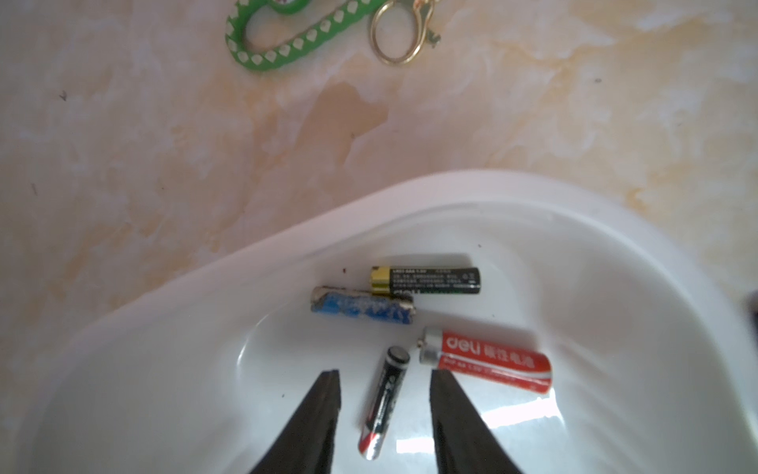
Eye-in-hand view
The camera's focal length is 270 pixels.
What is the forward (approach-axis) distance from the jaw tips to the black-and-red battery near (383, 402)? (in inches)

approx. 0.4 in

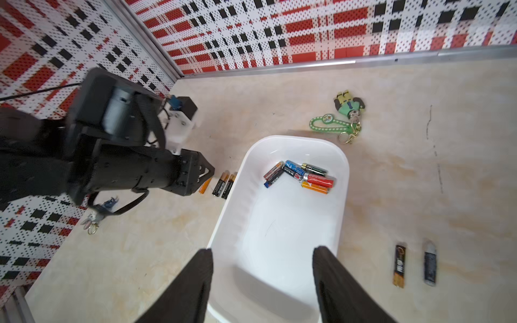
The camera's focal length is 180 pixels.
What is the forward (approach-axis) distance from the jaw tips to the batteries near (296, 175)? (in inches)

approx. 8.5 in

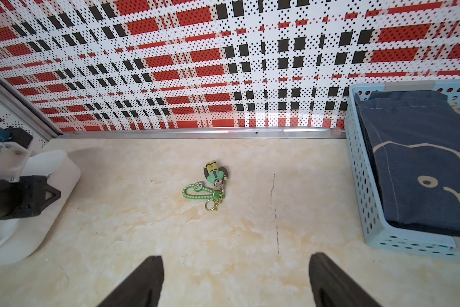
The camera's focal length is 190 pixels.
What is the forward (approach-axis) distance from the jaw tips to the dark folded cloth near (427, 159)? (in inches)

approx. 6.6 in

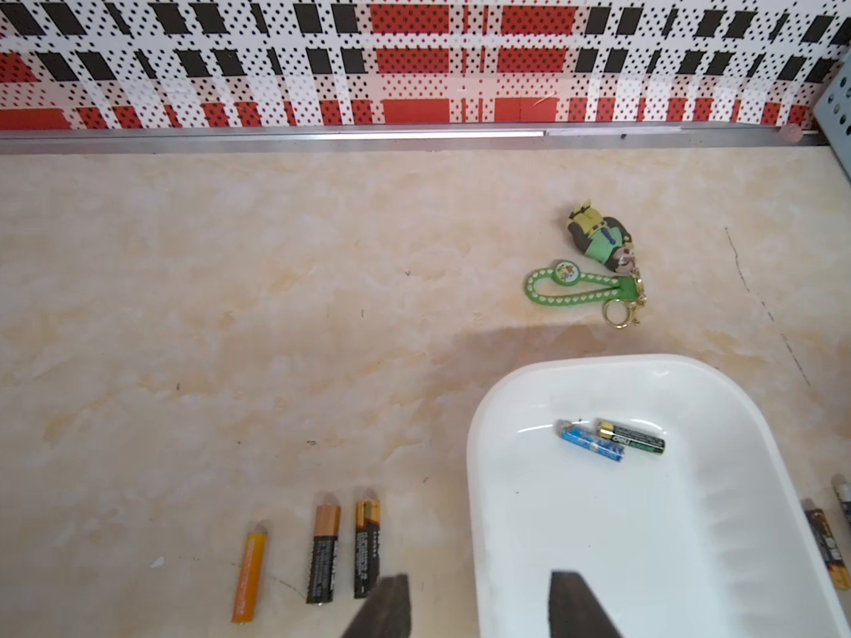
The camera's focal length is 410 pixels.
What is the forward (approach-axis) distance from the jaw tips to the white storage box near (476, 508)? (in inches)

approx. 3.7 in

